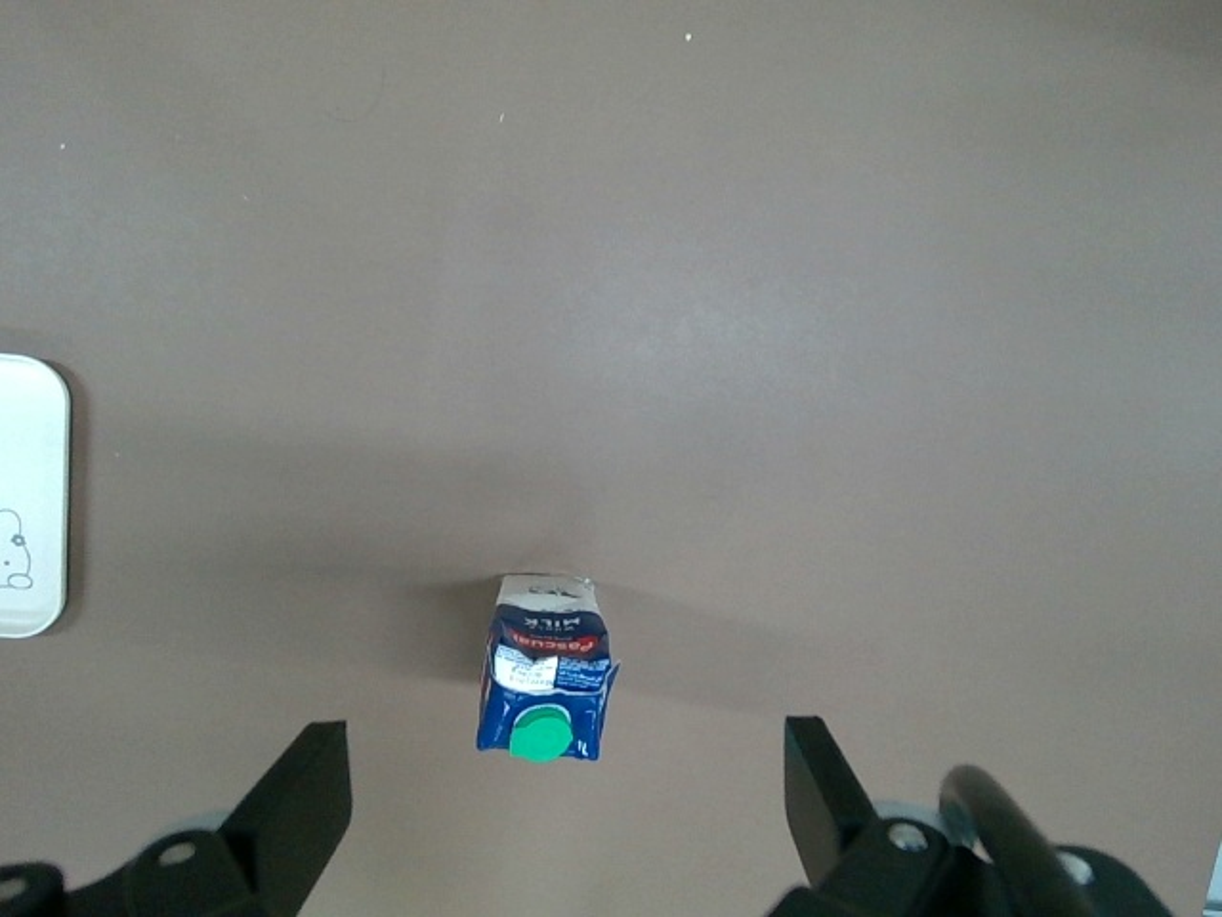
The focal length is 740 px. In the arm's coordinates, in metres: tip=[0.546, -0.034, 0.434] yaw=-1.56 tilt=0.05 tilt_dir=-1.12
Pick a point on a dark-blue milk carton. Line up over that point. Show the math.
Dark-blue milk carton: at (548, 669)
Where the gripper would land: (574, 483)
Gap right in the picture ≈ -0.015 m
Gap up in the picture ≈ -0.078 m
Picture right, in the arm's axes = (cos(yaw), sin(yaw)) = (cos(-1.56), sin(-1.56)) = (0.011, -1.000)
Picture up, in the arm's axes = (-sin(yaw), cos(yaw)) = (1.000, 0.011)
Move = gap right × picture right + gap up × picture up = -0.015 × (0.011, -1.000) + (-0.078) × (1.000, 0.011) = (-0.078, 0.014) m
Target = tip + move = (0.546, -0.034) + (-0.078, 0.014) = (0.468, -0.020) m
Length of the move = √((-0.078)² + 0.014²) = 0.079 m
Lined up before moving (within 0.02 m)? 0.079 ≥ 0.02, so no
